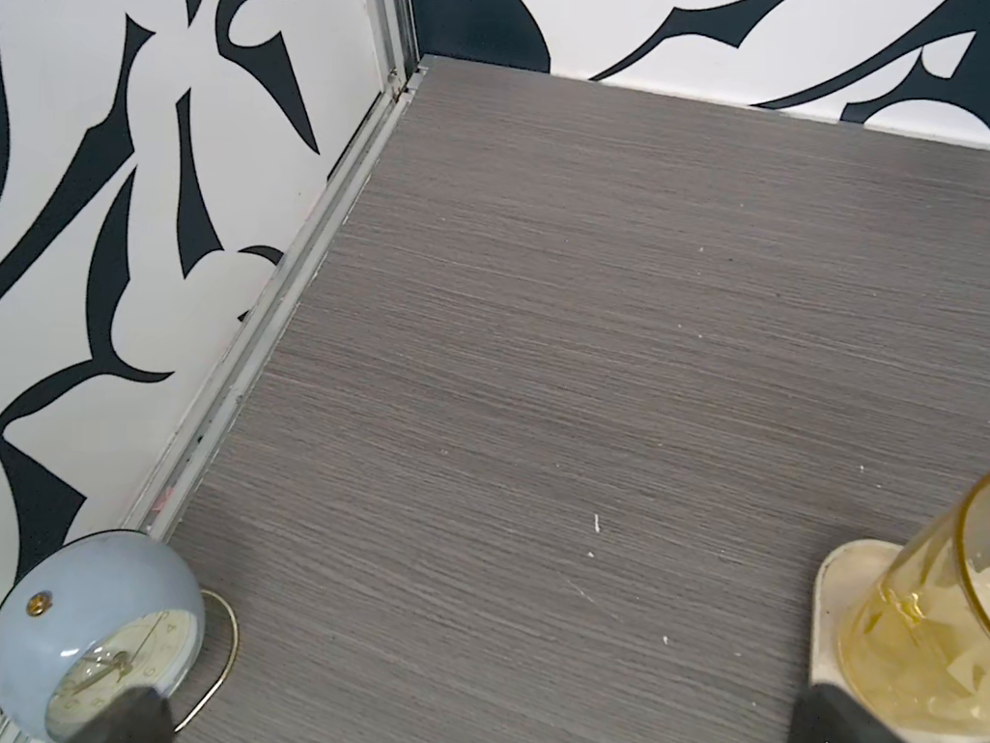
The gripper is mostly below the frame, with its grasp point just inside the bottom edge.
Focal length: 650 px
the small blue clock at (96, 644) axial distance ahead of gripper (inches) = 5.3
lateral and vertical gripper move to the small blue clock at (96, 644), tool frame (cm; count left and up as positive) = (+15.7, -13.7)
